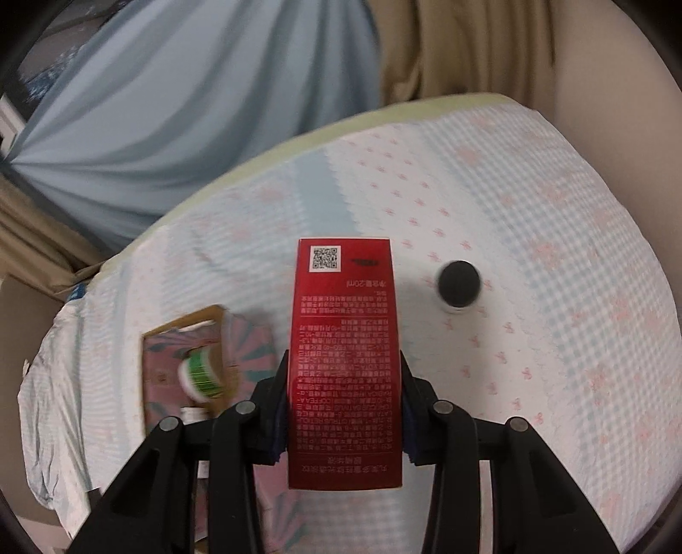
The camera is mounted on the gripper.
[INFO] width across the red box: 3.7 cm
[INFO] point-to-point distance the red box near (344, 356)–the black round cap near (458, 283): 22.4 cm
[INFO] the black round cap observed depth: 26.8 cm
